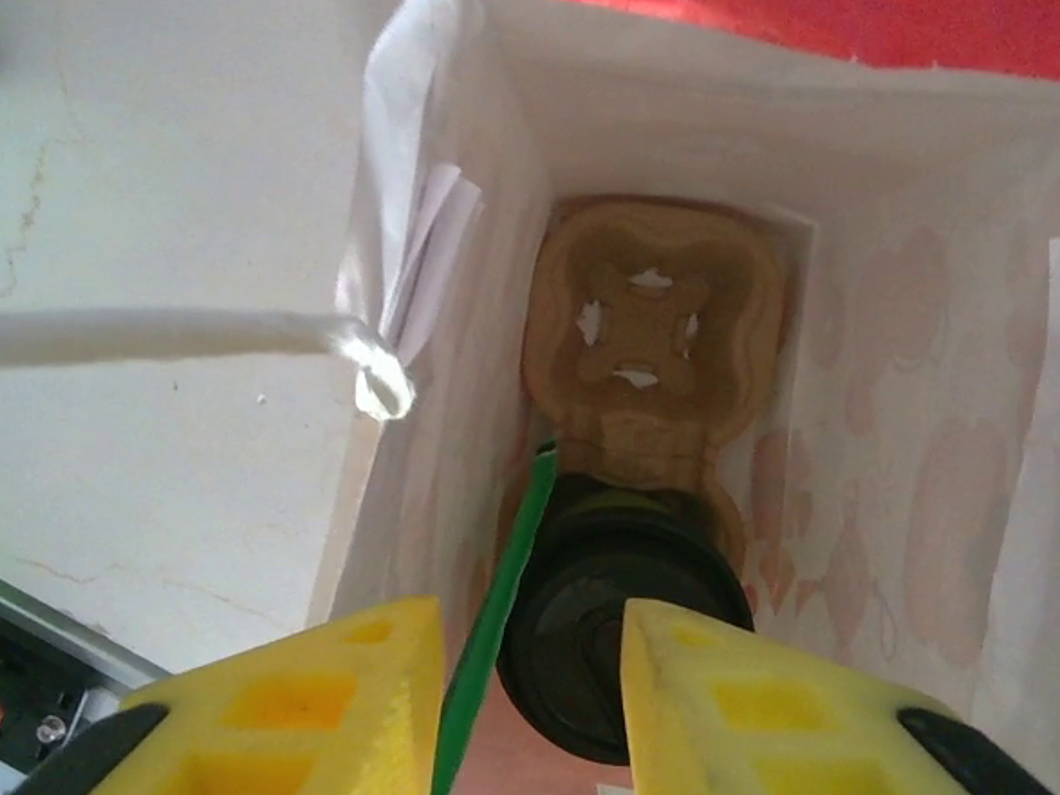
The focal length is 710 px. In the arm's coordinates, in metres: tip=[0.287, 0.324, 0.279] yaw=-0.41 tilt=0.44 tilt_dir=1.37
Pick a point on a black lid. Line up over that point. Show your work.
Black lid: at (607, 557)
Spot straight below the gripper: (582, 434)
Offset right in the picture ≈ 0.011 m
Offset up in the picture ≈ -0.029 m
Picture right, in the arm's axes = (cos(yaw), sin(yaw)) = (cos(-0.41), sin(-0.41)) = (0.917, -0.399)
Picture up, in the arm's axes = (-sin(yaw), cos(yaw)) = (0.399, 0.917)
Move = offset right * picture right + offset up * picture up = 0.011 * (0.917, -0.399) + (-0.029) * (0.399, 0.917) = (-0.001, -0.031) m
New position = tip + move = (0.287, 0.324) + (-0.001, -0.031) = (0.286, 0.293) m
Length of the move = sqrt((-0.001)^2 + (-0.031)^2) = 0.031 m
Lined up already (within 0.02 m)? 0.031 >= 0.02, so no
